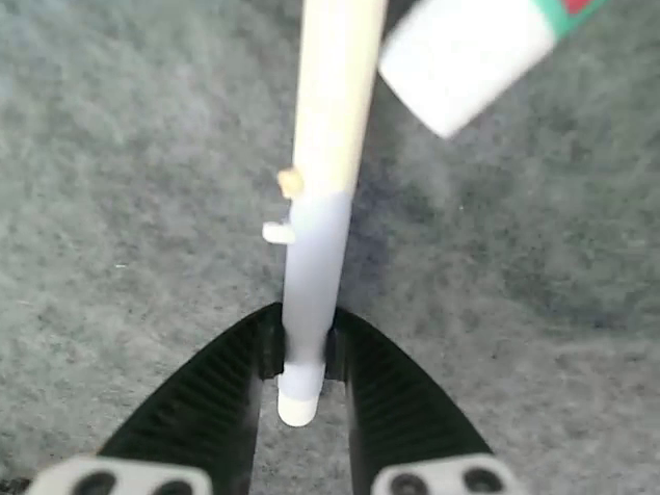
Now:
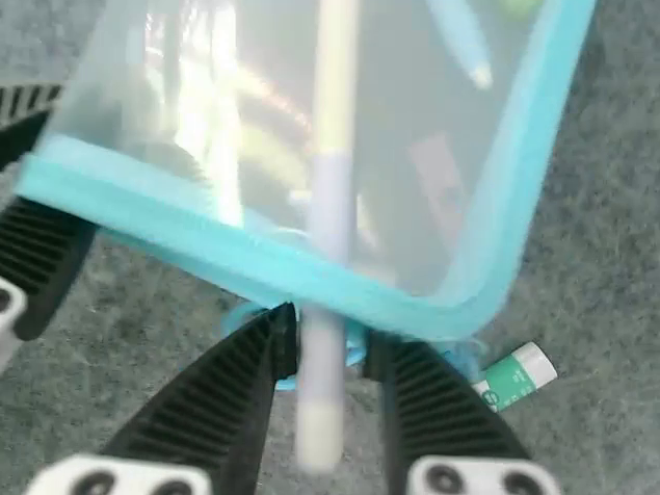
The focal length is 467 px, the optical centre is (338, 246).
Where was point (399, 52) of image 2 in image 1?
out of view
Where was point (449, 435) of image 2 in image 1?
on the gripper
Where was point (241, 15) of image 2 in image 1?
out of view
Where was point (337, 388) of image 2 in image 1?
moved
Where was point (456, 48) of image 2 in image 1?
out of view
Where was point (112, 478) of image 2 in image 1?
on the gripper
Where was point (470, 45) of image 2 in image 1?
out of view
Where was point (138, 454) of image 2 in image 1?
on the gripper
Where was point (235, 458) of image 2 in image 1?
on the gripper
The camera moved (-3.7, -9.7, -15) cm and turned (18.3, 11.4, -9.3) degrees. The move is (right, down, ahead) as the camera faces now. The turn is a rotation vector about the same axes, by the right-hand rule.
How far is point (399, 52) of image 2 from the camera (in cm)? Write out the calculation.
Same point in image 1: out of view, so can't triangulate
Estimated depth ≈ 19.1 cm
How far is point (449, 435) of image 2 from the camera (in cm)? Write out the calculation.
Same point in image 1: it moves with the camera, so can't triangulate
Estimated depth ≈ 8.7 cm
